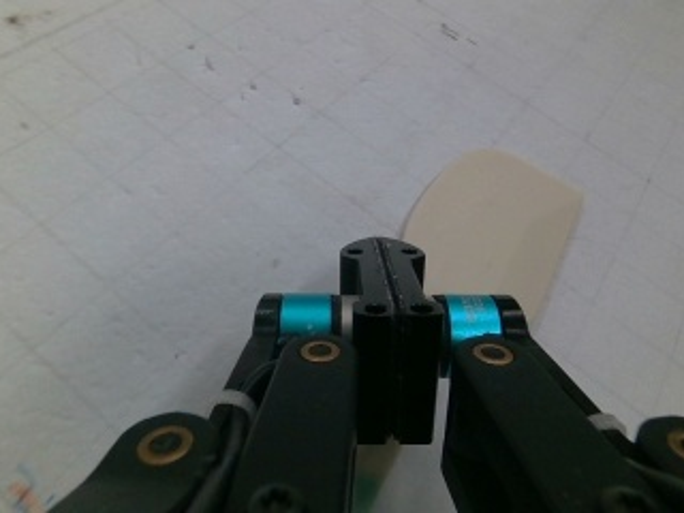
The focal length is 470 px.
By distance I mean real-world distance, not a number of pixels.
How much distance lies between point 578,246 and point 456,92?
0.066 m

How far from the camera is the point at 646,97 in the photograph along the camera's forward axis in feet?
0.591

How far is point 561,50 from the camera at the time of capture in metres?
0.185

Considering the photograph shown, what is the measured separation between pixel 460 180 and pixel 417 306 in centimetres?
7.4

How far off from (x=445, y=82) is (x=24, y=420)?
6.05 inches

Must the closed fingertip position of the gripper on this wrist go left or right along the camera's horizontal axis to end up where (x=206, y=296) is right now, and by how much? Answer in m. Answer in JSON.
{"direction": "left", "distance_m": 0.039}

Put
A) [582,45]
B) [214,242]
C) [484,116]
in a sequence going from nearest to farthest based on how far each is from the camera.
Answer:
[214,242], [484,116], [582,45]

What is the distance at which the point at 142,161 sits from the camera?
123 millimetres

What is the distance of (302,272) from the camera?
0.116 metres

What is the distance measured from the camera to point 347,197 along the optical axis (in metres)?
0.130

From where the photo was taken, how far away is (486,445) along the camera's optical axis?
0.060m

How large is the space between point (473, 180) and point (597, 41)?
0.107m

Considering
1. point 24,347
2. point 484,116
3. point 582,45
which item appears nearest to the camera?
point 24,347

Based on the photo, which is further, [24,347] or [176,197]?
[176,197]

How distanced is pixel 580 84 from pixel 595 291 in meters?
0.090

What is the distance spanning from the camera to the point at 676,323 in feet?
0.427

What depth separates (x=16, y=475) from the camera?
8.5cm

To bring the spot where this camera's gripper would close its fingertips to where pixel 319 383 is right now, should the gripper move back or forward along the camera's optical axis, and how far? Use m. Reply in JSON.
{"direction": "back", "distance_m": 0.051}

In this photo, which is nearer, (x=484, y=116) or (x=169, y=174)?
(x=169, y=174)

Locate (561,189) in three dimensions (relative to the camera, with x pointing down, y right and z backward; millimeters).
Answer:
(-21, 69, -147)

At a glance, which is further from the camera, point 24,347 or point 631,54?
point 631,54

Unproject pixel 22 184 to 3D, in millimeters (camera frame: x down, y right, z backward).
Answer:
(-18, -80, -113)

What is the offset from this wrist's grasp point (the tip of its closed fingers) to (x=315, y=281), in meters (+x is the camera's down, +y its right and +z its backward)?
(-0.001, -0.014, -0.002)

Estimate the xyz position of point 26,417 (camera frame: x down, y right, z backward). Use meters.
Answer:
(0.032, -0.062, -0.089)

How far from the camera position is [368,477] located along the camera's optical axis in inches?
3.79

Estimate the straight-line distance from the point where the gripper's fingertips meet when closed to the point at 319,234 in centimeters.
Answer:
2.1

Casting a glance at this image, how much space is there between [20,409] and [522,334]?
9.6 centimetres
